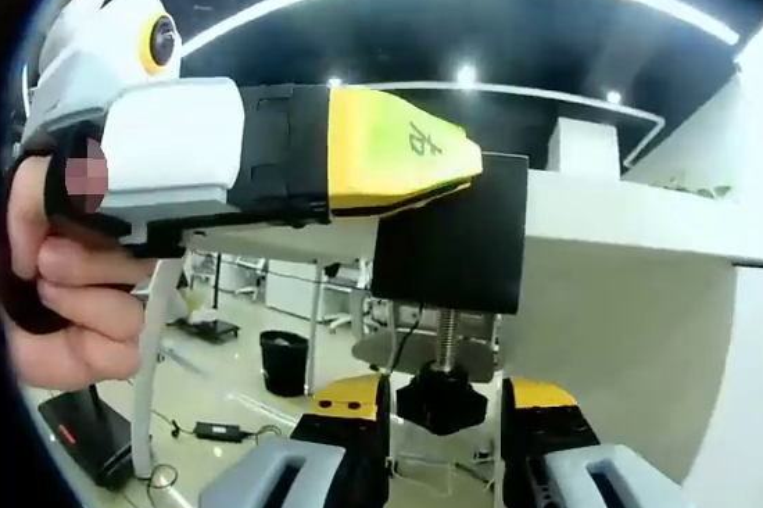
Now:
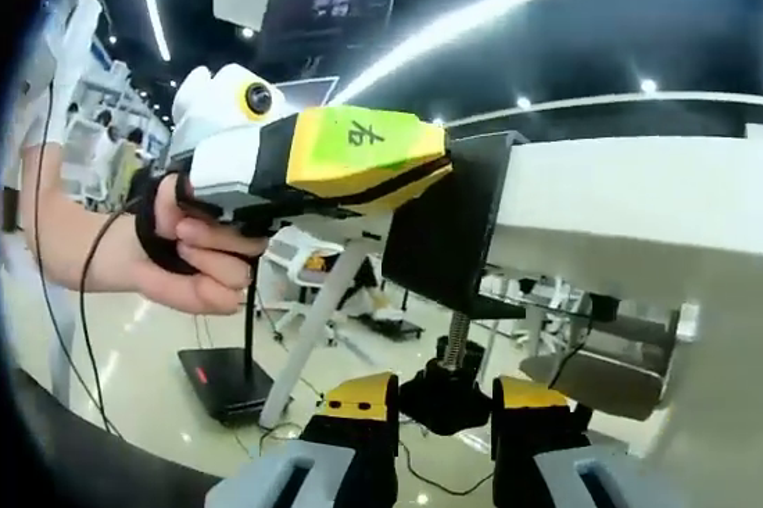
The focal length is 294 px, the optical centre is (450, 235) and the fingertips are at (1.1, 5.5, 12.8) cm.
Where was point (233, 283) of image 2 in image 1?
[124, 333]
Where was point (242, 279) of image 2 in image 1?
[134, 324]
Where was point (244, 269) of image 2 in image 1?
[136, 309]
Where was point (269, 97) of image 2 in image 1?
[172, 40]
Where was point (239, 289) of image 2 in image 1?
[131, 339]
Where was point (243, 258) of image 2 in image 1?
[128, 291]
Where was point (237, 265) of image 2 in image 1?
[126, 304]
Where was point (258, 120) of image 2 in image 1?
[158, 74]
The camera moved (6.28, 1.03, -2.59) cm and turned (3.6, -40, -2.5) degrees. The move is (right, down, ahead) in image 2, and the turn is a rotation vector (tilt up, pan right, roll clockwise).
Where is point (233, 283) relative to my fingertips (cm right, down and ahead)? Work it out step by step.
Same point in image 1: (124, 333)
Lens distortion: too large to triangulate
Depth by eye ≈ 13.4 cm
Right of the camera ≈ -12.5 cm
Down from the camera ≈ 2.8 cm
From the fingertips = (right, down, depth) - fingertips = (-12.5, 2.8, 13.4) - (1.1, 5.5, 12.8) = (-13.6, -2.7, 0.6) cm
If I closed now, would that point be between the fingertips? no
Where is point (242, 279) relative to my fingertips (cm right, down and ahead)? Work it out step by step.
Same point in image 1: (134, 324)
Lens distortion: too large to triangulate
Depth by eye ≈ 13.8 cm
Right of the camera ≈ -12.2 cm
Down from the camera ≈ 2.6 cm
From the fingertips = (right, down, depth) - fingertips = (-12.2, 2.6, 13.8) - (1.1, 5.5, 12.8) = (-13.3, -2.9, 1.0) cm
If I closed now, would that point be between the fingertips? no
